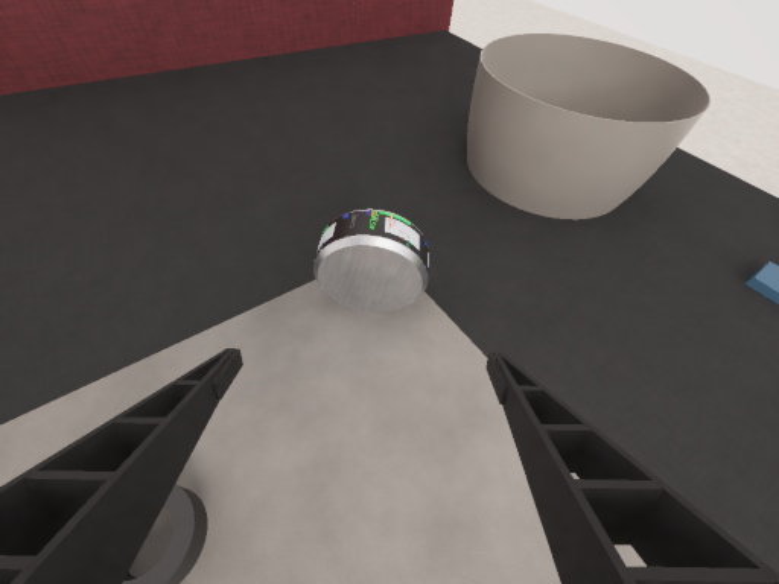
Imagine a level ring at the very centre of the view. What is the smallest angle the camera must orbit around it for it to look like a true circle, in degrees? Roughly 38 deg.
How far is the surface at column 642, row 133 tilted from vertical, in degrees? Roughly 1 deg.
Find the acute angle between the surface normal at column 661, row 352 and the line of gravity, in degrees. Roughly 0 deg.
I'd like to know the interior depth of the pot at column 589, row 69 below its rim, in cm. Roughly 10.6 cm.
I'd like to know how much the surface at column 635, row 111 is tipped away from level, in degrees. Roughly 85 deg.
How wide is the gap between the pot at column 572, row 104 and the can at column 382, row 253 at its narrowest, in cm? Roughly 15.8 cm.
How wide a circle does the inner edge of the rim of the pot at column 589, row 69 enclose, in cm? Roughly 22.0 cm.
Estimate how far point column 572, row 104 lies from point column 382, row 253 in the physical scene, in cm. Roughly 41.8 cm.
